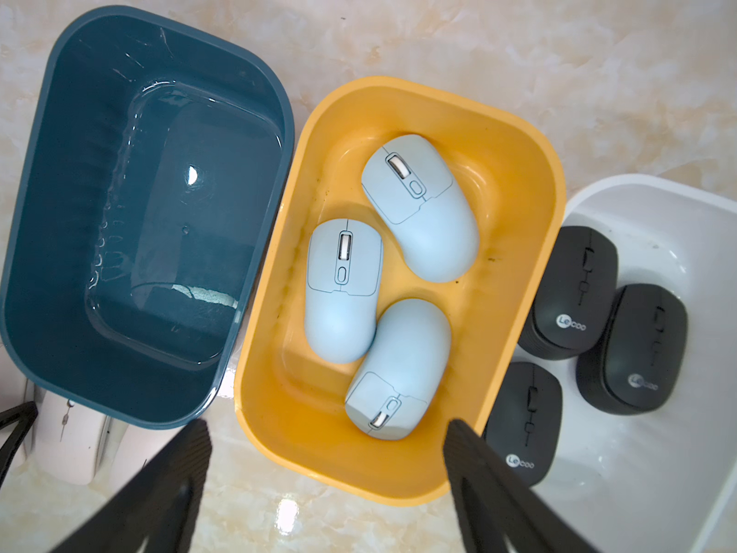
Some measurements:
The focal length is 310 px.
In the wrist cam view, is the mouse at column 409, row 183 up or down from where the gripper points, and by how much? Measure in m. Reply in plain English.
Answer:
The mouse at column 409, row 183 is 0.041 metres up.
In the wrist cam view, is the yellow bin at column 498, row 154 up or down from where the gripper points, and by how much? Measure in m. Reply in plain English.
Answer:
The yellow bin at column 498, row 154 is 0.058 metres up.
From the fingertips, how far forward (along the gripper axis) is the yellow bin at column 498, row 154? Measure in m. Reply in plain English.
Answer:
About 0.158 metres.
How far must I push the gripper forward so the fingertips line up with the mouse at column 409, row 183? Measure in m. Reply in plain English.
Answer:
That'd be 0.155 metres.
